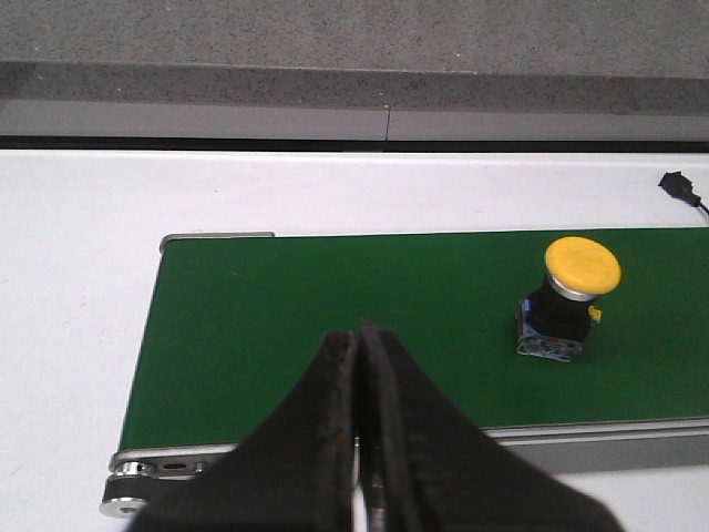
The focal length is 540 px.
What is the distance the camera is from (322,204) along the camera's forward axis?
51.9cm

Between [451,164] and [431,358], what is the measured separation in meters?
0.291

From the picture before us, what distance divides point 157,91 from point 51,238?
0.163 m

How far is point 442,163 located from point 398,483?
520 mm

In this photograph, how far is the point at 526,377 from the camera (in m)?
0.321

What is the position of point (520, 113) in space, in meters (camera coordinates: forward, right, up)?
(0.555, 0.168, 0.130)

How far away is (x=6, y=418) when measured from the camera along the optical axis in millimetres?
360

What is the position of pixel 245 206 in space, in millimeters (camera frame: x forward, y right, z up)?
(511, -104, 33)

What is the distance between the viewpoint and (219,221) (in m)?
0.497

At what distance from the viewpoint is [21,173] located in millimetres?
526

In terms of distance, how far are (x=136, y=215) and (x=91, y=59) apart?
14.5 cm

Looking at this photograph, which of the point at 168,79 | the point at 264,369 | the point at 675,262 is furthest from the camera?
the point at 168,79

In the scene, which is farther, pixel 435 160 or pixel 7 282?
pixel 435 160

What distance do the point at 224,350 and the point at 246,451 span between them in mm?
267

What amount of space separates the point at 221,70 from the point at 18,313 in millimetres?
262

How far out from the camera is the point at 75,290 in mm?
432

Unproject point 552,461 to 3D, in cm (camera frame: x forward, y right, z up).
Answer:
(33.2, 11.9, -13.3)

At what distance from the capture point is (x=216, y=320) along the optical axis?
1.115ft

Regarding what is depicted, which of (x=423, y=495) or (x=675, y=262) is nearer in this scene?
(x=423, y=495)

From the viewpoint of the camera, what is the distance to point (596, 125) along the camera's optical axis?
57.5 centimetres

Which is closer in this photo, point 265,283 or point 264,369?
point 264,369

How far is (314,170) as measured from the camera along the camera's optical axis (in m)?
0.553

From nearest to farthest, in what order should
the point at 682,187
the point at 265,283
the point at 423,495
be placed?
the point at 423,495 < the point at 265,283 < the point at 682,187
